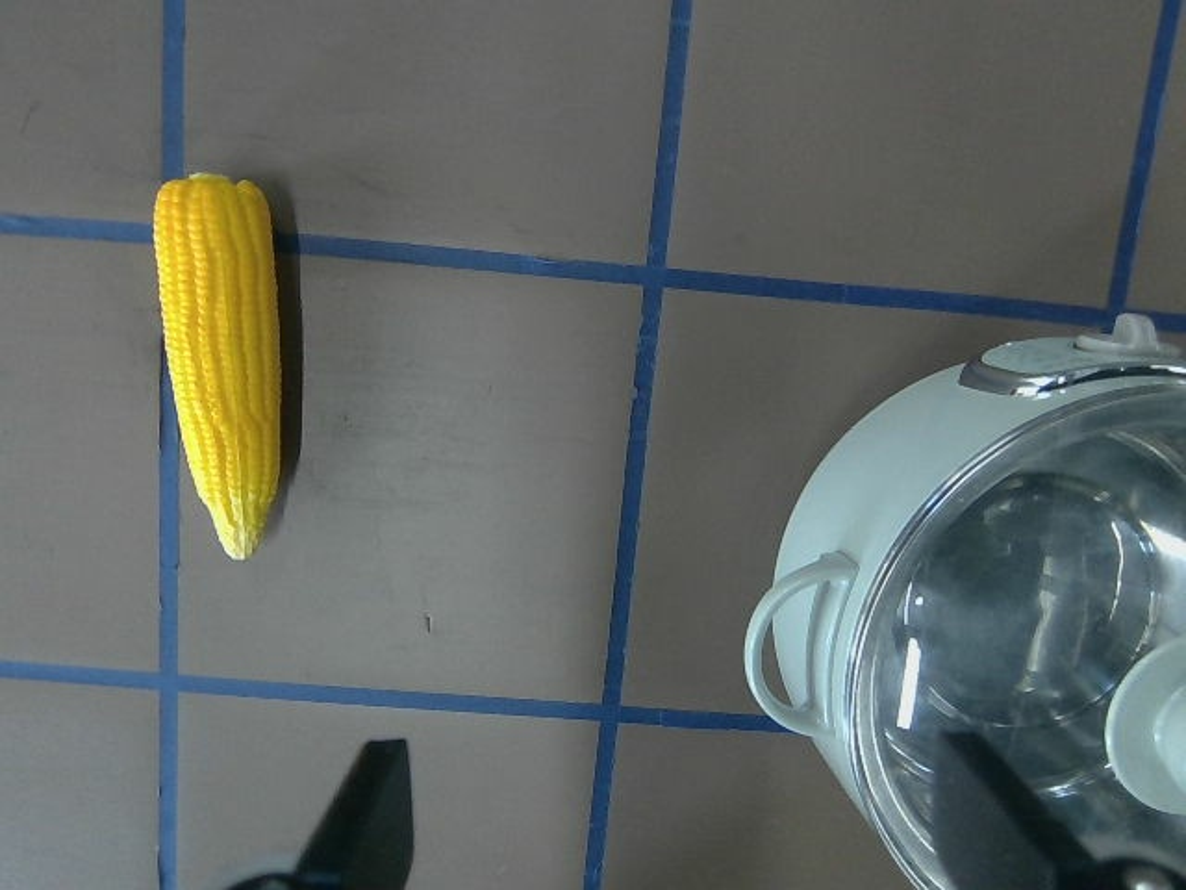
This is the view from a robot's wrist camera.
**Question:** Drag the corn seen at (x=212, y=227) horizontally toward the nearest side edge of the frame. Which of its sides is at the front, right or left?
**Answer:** left

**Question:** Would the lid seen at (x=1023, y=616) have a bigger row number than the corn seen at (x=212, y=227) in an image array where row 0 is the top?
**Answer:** yes

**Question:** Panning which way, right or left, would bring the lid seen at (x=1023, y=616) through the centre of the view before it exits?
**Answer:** right

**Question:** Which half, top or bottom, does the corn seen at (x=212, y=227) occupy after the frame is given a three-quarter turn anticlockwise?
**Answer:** top

